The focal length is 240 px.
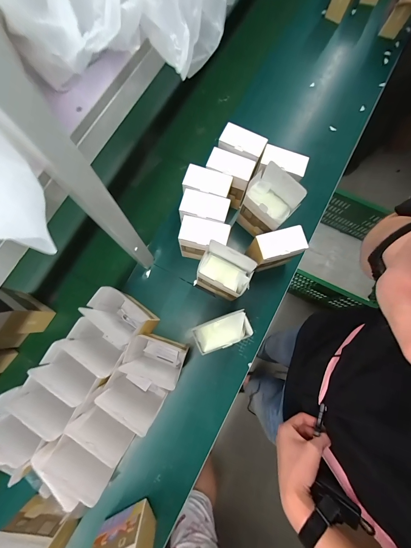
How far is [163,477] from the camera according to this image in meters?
0.630

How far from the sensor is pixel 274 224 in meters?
0.631

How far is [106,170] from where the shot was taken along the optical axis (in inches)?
32.91

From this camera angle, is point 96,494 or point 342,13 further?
point 342,13

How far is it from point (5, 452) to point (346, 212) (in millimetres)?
1540

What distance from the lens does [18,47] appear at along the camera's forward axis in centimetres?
28.2

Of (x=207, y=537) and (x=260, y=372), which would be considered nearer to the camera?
(x=207, y=537)

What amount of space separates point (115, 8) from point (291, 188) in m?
0.455

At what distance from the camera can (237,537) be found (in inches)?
57.26

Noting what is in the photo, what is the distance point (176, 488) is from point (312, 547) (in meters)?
0.404

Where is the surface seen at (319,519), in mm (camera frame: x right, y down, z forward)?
(158, 341, 337)

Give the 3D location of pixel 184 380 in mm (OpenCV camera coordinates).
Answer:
(-62, 307, 703)

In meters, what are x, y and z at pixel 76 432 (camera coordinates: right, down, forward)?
(-0.245, 0.299, 0.460)

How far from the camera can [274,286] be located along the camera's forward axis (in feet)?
2.403

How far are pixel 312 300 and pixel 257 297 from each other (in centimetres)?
86.9

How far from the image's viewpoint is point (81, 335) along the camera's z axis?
0.562m

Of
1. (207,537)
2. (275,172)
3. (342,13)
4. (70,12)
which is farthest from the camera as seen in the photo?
(342,13)

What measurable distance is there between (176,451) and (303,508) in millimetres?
396

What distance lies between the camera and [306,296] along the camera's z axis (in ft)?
4.764

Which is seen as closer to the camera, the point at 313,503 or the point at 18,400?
the point at 313,503

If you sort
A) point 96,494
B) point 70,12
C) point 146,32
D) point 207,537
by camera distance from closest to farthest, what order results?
1. point 70,12
2. point 146,32
3. point 96,494
4. point 207,537

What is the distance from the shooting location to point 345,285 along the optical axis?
1.374 m

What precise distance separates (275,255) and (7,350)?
0.760 metres
